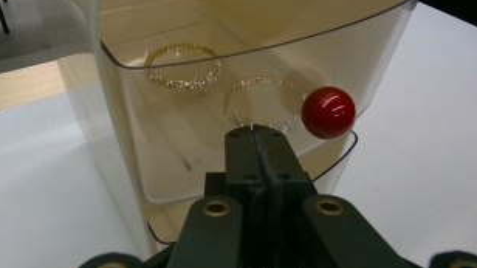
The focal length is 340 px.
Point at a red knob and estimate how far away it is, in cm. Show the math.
Location: (329, 112)
Endpoints: (301, 113), (355, 113)
Size in the image = 355 - 301 = 54 px
Real size ~ 1.7 cm
Distance from the camera = focal length * real size / size in the image = 340 * 1.7 / 54 = 10.7 cm
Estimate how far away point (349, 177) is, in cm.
27.0
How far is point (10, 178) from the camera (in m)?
0.253
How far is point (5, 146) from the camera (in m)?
0.277
